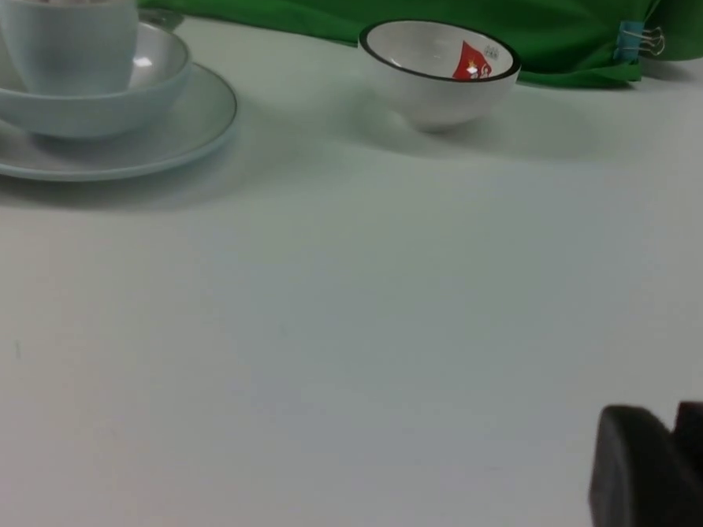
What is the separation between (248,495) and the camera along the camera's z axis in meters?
0.267

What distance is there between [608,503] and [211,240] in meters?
0.321

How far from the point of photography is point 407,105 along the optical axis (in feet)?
1.561

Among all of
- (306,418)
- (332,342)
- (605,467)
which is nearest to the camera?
(605,467)

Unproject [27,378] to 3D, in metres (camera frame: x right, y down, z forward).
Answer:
(-0.132, 0.047, 0.304)

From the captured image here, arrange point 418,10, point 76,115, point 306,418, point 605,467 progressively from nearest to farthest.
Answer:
point 605,467
point 306,418
point 76,115
point 418,10

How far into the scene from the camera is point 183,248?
1.252ft

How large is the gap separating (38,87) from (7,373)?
183 mm

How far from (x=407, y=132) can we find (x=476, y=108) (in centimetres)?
5.6

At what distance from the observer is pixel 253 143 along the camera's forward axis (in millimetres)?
477

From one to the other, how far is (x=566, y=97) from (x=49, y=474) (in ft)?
1.578

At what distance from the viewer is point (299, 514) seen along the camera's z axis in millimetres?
263

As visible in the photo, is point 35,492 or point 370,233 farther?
point 370,233

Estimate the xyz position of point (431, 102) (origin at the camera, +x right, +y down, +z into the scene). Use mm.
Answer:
(52, -105, 467)

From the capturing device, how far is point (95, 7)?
393 millimetres

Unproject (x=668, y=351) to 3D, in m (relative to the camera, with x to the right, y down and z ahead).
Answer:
(0.159, 0.044, 0.348)

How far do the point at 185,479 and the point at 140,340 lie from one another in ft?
0.258

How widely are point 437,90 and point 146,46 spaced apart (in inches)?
7.34

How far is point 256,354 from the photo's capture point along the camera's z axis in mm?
325

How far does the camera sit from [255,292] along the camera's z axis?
359mm

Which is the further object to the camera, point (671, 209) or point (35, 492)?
point (671, 209)

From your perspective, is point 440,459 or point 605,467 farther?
point 440,459

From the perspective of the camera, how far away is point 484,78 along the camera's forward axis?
1.506 feet
